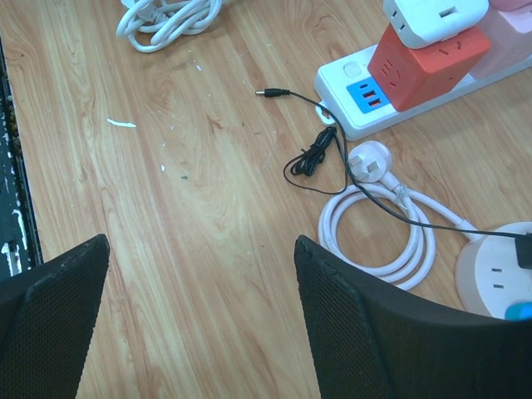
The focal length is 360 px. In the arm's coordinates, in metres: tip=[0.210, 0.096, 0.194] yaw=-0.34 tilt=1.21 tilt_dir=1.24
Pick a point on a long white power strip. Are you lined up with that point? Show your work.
Long white power strip: at (343, 72)
Spot straight below the gripper: (212, 287)
Offset right in the image ~ 0.129 m
Offset up in the image ~ 0.202 m
Image right, in the arm's axes = (cos(yaw), sin(yaw)) = (cos(-0.34), sin(-0.34)) = (0.943, -0.333)
Image up, in the arm's axes = (-sin(yaw), cos(yaw)) = (0.333, 0.943)
Move = offset right * image right + offset up * image up = 0.129 * (0.943, -0.333) + 0.202 * (0.333, 0.943) = (0.189, 0.148) m
Goal = tip + move = (0.210, 0.096) + (0.189, 0.148) = (0.399, 0.244) m
Distance to move = sqrt(0.189**2 + 0.148**2) = 0.240 m
Lined up (within 0.02 m)? 0.240 >= 0.02, so no
